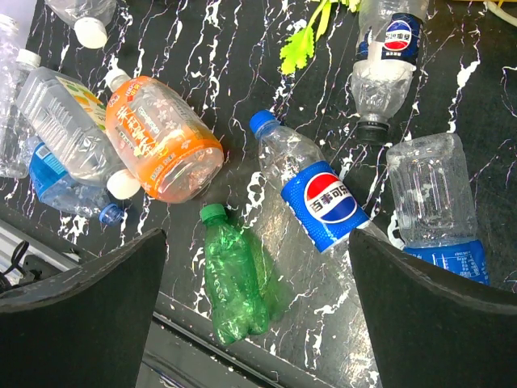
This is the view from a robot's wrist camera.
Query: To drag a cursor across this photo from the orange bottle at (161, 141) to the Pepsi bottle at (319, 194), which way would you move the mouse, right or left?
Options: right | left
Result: right
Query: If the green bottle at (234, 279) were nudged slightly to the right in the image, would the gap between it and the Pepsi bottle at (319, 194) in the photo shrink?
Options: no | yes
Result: yes
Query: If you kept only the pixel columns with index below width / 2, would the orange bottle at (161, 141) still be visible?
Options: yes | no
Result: yes
